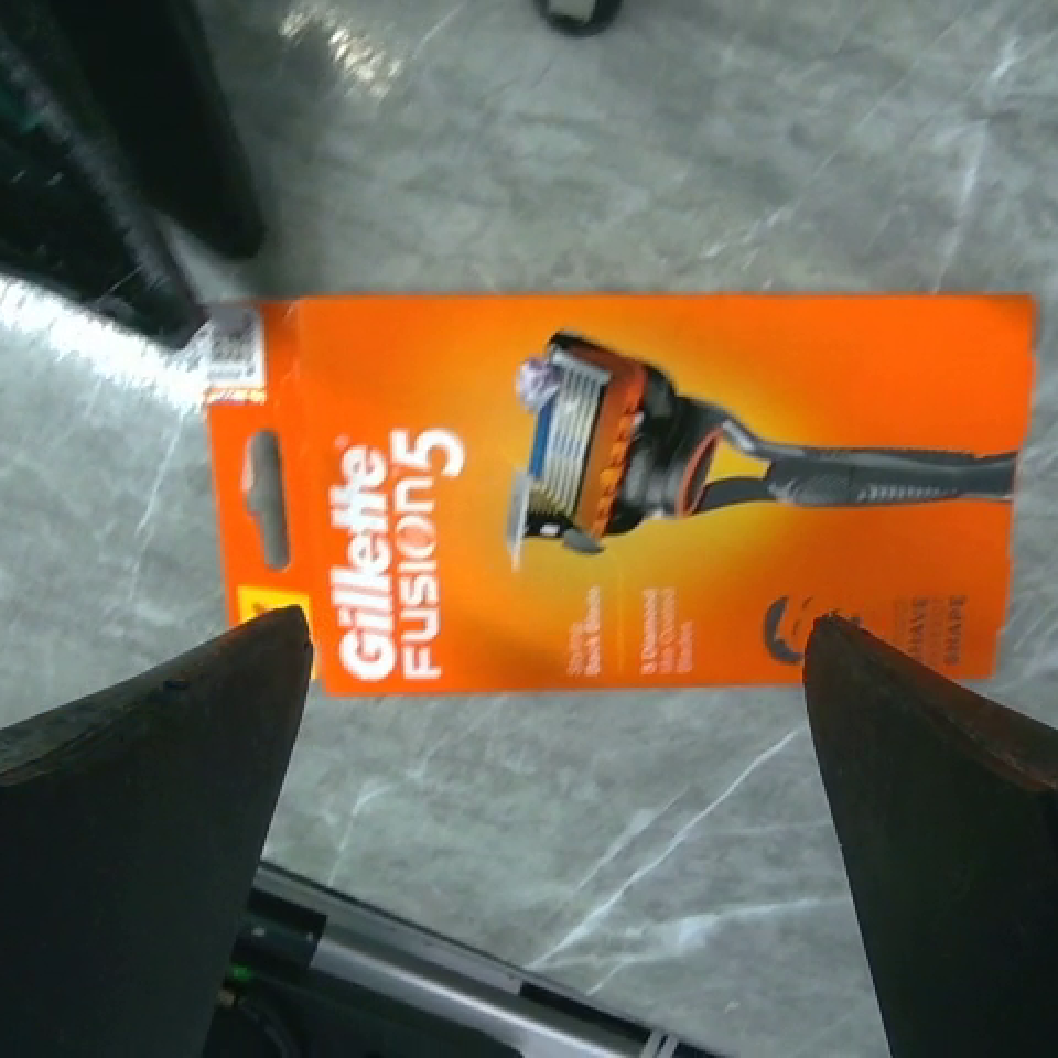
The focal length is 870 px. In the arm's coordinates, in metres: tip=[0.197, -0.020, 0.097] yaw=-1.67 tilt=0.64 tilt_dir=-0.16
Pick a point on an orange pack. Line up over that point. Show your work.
Orange pack: pixel (571, 490)
Where the gripper would land: (549, 534)
Gap right in the picture: about 0.005 m
Gap up in the picture: about 0.011 m
Picture right, in the arm's axes = (cos(yaw), sin(yaw)) = (cos(-1.67), sin(-1.67)) = (-0.099, -0.995)
Picture up, in the arm's axes = (-sin(yaw), cos(yaw)) = (0.995, -0.099)
Move = gap right * picture right + gap up * picture up = 0.005 * (-0.099, -0.995) + 0.011 * (0.995, -0.099) = (0.010, -0.006) m
Goal = tip + move = (0.197, -0.020) + (0.010, -0.006) = (0.207, -0.026) m
Length of the move = sqrt(0.010^2 + (-0.006)^2) = 0.012 m
Lined up before moving (within 0.02 m)? 0.012 < 0.02, so yes
